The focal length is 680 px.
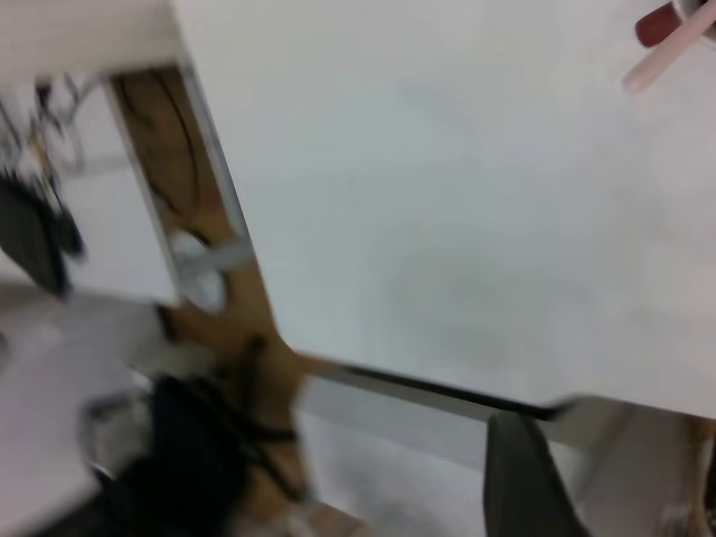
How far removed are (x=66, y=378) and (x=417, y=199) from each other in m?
2.341

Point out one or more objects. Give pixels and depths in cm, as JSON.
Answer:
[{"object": "cup", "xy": [658, 26], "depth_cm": 42.2}]

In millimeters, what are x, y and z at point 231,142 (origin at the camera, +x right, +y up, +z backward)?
(-142, 155, -800)

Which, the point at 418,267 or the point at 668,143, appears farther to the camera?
the point at 418,267

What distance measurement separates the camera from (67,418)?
2.633 m

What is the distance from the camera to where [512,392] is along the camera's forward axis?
2.100 feet

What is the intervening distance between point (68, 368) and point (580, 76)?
2520 millimetres

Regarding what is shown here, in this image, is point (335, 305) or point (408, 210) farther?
point (335, 305)

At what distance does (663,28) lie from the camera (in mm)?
420

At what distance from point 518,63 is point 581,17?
2.23 inches

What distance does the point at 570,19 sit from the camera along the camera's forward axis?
0.470 m

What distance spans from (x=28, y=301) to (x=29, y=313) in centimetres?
4.6

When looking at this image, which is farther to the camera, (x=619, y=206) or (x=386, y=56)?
(x=386, y=56)

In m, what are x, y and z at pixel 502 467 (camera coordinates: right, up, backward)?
(0.023, -0.029, -0.103)

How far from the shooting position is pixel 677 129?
17.71 inches

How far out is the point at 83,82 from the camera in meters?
1.191

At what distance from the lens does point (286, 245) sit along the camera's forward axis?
0.802m

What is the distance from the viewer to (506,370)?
25.00 inches
